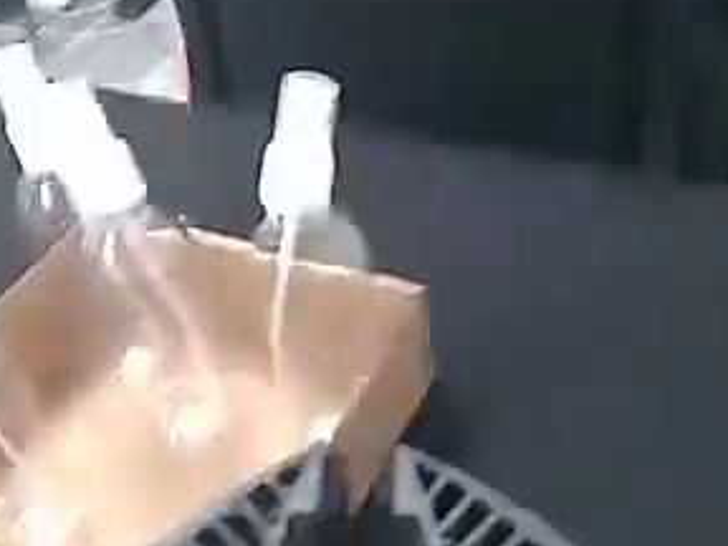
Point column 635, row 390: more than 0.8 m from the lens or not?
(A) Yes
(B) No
B
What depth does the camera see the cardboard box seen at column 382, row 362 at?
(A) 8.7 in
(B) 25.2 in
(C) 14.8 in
C
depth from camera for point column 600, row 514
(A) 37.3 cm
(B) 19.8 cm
A
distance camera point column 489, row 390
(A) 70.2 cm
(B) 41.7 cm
B
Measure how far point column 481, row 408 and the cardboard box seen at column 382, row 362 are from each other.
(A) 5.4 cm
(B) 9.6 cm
A
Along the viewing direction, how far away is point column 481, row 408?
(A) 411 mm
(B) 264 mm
A
